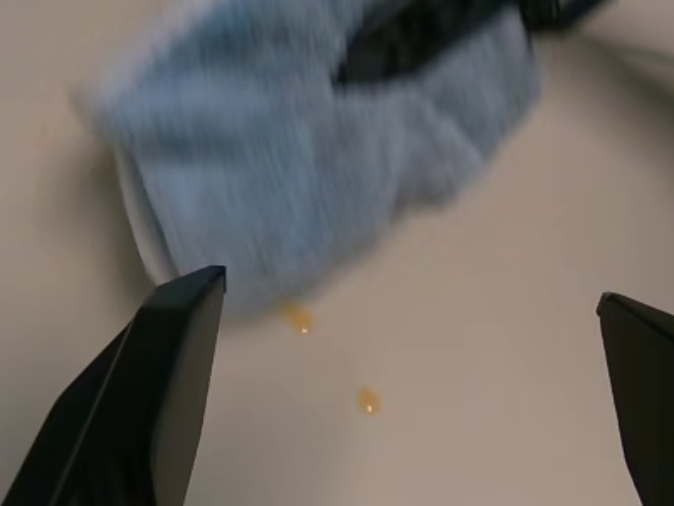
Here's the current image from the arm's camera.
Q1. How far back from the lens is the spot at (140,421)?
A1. Around 8.1 cm.

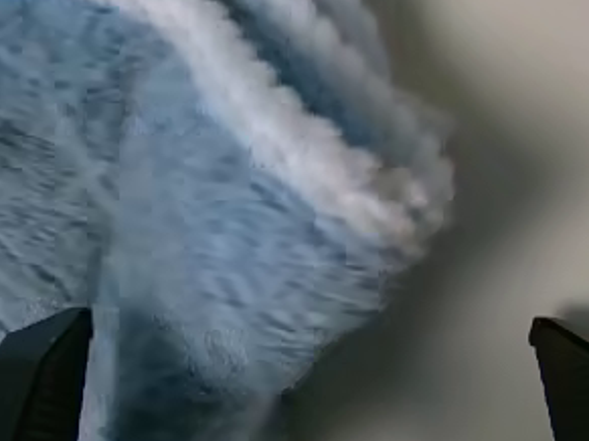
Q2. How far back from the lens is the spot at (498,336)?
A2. Around 15.1 cm.

